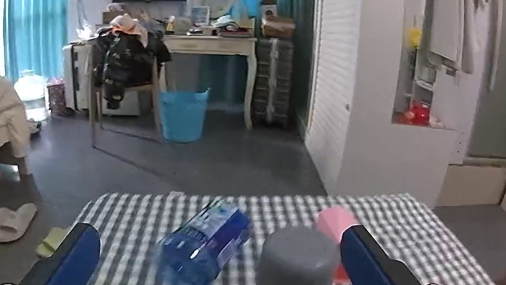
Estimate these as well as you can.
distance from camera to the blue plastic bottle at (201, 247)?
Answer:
295 millimeters
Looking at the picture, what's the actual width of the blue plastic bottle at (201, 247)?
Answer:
60 millimeters
